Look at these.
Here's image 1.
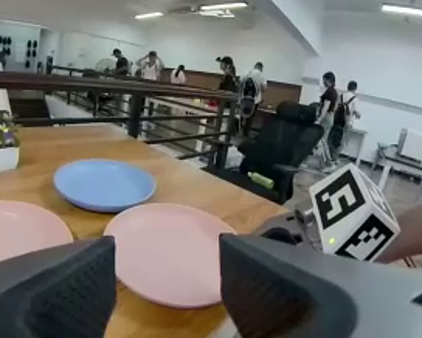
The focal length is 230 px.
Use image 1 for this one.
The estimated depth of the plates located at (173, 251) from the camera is 0.41 m.
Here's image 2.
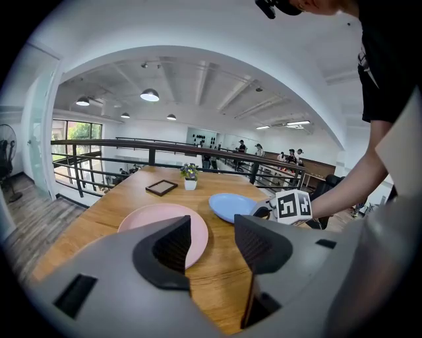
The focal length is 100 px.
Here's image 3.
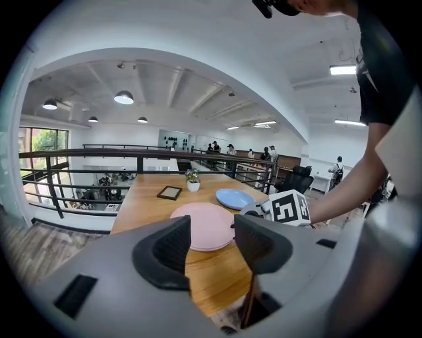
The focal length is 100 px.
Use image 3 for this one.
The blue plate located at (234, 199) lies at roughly 0.62 m from the camera.
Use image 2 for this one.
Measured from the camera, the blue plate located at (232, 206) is 0.47 m away.
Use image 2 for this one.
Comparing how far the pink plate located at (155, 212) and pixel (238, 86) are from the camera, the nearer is the pink plate located at (155, 212).
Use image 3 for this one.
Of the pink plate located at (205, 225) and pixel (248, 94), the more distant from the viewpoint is pixel (248, 94).
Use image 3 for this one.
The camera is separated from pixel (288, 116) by 2.05 m.
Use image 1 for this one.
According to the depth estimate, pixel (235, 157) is 2.78 m from the camera.
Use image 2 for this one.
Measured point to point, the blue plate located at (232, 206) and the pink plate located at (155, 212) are 0.35 m apart.
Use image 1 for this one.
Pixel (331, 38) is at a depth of 4.55 m.
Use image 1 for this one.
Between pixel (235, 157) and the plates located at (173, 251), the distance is 2.42 m.
